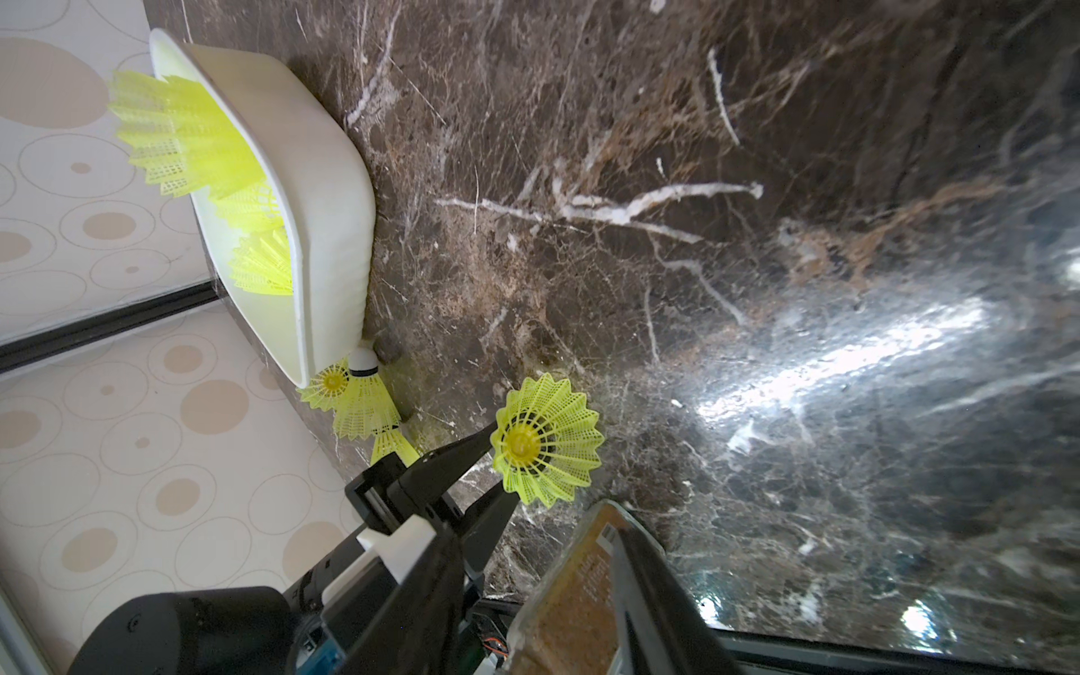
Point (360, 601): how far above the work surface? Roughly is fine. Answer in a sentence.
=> Its height is 0.13 meters.
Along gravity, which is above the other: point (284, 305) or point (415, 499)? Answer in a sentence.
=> It's point (415, 499).
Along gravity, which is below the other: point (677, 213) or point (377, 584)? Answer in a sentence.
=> It's point (677, 213).
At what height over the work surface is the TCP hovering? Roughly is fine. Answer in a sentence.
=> The tips are 0.11 meters up.
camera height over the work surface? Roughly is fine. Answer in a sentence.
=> It's 0.15 meters up.
